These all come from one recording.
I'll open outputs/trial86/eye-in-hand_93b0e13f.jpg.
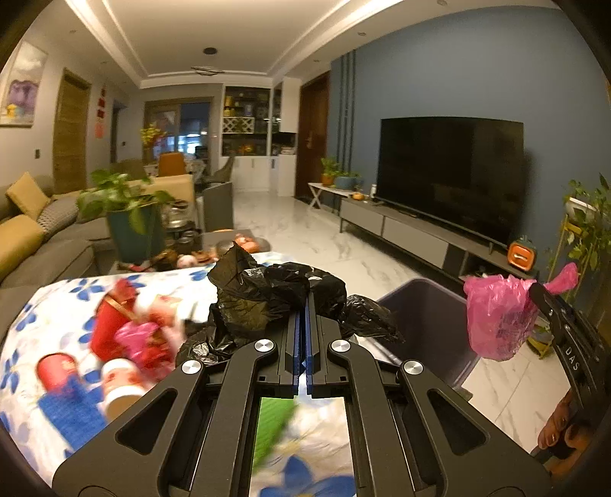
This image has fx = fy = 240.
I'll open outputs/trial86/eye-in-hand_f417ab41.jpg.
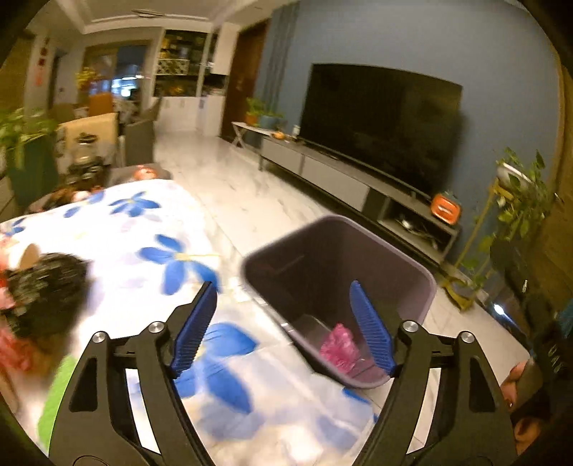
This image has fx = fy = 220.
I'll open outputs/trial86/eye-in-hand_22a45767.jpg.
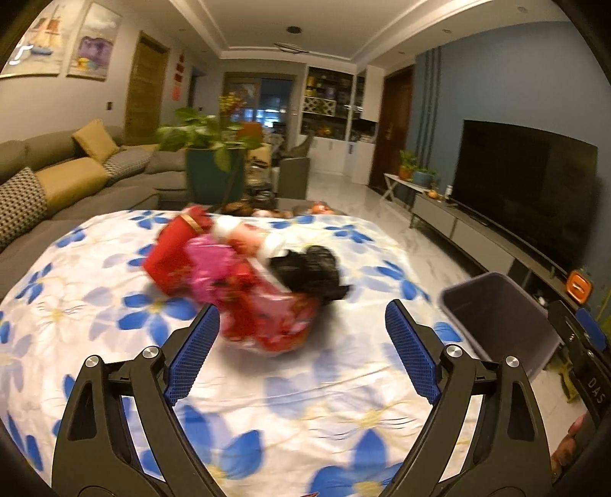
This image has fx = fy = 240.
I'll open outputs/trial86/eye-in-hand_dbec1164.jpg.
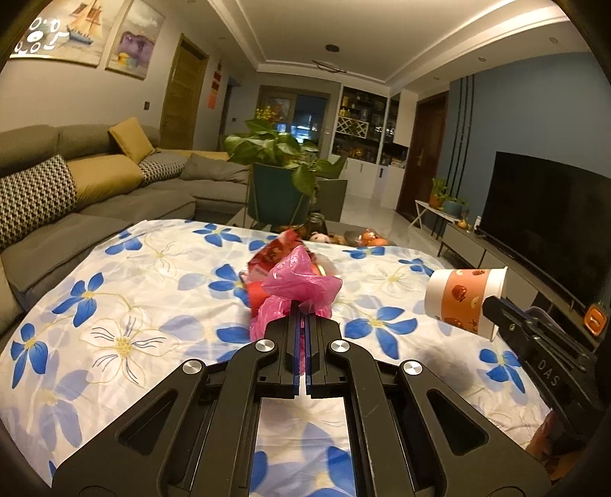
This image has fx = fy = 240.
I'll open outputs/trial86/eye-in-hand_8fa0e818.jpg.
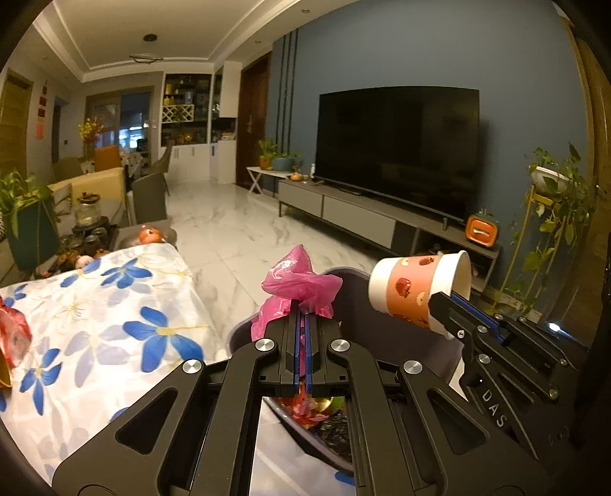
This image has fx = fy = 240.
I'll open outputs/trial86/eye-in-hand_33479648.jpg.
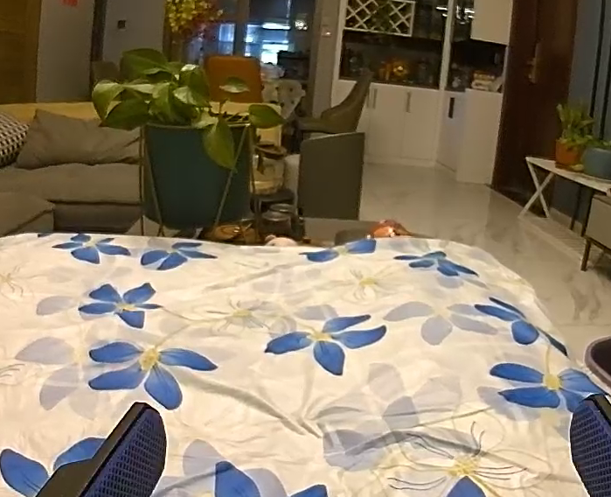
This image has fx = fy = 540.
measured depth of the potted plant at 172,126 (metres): 0.73
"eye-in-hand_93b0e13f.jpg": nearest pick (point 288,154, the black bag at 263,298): black bag at 263,298
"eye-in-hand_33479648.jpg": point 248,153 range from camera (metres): 0.79
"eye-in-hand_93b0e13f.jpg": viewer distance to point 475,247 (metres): 1.21
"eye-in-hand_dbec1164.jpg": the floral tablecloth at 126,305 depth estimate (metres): 0.20
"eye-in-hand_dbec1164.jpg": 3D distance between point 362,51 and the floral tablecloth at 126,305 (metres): 4.14
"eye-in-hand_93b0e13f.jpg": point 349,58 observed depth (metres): 2.42
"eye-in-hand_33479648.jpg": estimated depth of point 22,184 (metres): 1.71
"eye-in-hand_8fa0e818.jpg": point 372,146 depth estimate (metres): 1.58
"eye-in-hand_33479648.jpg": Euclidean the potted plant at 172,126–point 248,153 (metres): 0.12
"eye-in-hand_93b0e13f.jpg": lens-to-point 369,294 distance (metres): 1.43
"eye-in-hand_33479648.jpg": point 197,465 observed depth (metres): 0.30
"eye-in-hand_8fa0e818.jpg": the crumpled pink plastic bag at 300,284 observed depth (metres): 0.10
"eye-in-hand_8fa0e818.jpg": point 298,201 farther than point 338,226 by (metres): 0.35
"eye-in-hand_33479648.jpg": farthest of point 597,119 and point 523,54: point 523,54
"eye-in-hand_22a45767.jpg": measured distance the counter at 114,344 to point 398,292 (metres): 0.34
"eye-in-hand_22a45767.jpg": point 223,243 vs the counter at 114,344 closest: counter at 114,344
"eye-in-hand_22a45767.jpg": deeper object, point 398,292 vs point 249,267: point 398,292
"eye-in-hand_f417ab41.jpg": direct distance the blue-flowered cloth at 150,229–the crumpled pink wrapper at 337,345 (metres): 0.39
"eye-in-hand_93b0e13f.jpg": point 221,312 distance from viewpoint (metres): 0.10
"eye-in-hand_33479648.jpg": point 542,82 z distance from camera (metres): 3.71
